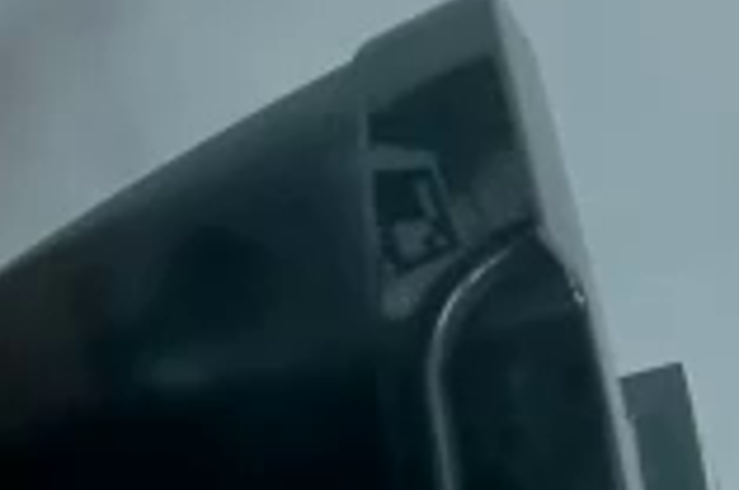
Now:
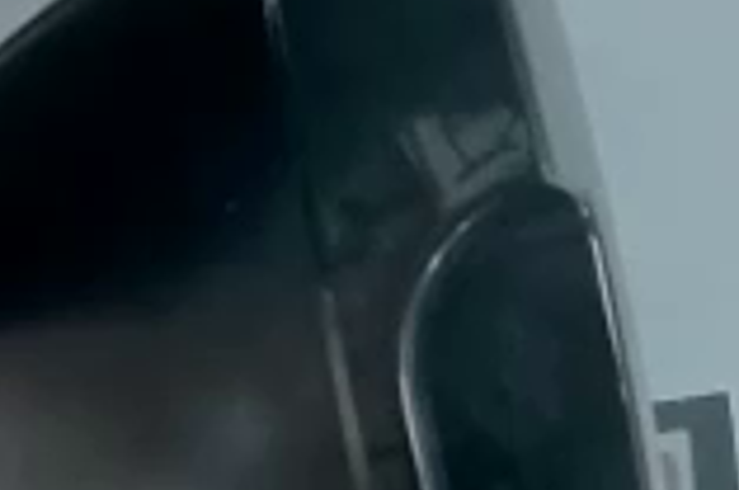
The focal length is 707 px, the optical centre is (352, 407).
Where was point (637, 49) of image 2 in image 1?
out of view
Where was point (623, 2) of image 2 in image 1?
out of view
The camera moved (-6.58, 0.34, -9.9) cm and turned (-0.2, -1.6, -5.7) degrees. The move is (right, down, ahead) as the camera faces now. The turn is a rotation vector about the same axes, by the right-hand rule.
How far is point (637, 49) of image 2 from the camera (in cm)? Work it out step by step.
In image 1: out of view, so can't triangulate
Depth by eye ≈ 48.5 cm
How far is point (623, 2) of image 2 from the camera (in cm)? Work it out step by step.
In image 1: out of view, so can't triangulate
Depth by eye ≈ 46.8 cm
